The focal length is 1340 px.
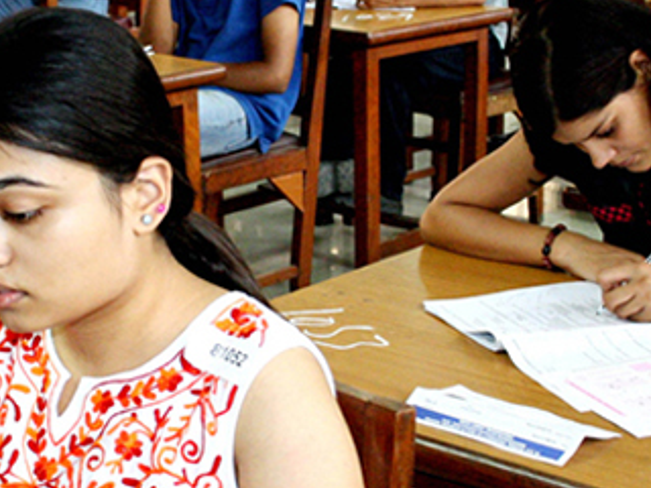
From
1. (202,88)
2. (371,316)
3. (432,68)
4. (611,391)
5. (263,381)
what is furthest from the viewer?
(432,68)

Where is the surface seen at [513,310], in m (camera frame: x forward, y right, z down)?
(1.51, 0.21, 0.07)

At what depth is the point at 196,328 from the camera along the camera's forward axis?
1.01m

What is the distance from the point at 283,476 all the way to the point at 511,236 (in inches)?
33.0

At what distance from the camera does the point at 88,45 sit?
3.17 ft

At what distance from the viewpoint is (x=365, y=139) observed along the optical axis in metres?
3.17

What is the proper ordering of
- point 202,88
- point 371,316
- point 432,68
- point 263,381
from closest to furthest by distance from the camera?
point 263,381 → point 371,316 → point 202,88 → point 432,68

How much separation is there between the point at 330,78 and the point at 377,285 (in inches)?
90.8

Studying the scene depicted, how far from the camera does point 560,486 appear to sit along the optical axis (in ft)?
3.60

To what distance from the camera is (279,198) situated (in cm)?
326

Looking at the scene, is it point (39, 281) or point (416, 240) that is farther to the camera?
point (416, 240)

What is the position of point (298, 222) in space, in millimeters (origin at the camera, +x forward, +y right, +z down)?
(3167, -66, -51)

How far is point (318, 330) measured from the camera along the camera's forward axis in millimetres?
1452

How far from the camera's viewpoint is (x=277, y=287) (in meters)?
3.47

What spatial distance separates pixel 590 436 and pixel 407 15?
7.56 ft

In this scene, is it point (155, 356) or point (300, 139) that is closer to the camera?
point (155, 356)

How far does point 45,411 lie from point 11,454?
42 mm

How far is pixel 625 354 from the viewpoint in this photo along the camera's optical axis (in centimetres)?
137

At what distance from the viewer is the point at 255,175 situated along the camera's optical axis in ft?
9.73

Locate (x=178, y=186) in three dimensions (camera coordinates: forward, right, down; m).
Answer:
(1.06, -0.12, -0.05)

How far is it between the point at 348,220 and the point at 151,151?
2777 millimetres

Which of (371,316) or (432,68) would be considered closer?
(371,316)

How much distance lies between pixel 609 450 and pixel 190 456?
40cm
